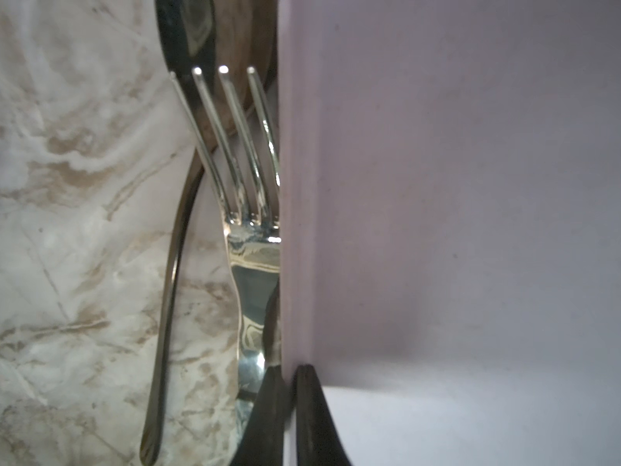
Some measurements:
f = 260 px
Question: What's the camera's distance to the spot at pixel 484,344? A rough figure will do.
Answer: Roughly 9 cm.

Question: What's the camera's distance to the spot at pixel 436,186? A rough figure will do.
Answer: Roughly 7 cm.

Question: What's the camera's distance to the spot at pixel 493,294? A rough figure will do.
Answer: Roughly 8 cm.

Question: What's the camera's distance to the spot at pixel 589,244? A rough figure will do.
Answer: Roughly 8 cm.

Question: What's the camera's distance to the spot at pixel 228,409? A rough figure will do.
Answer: Roughly 11 cm.

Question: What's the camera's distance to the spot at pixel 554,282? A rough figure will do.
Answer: Roughly 8 cm.

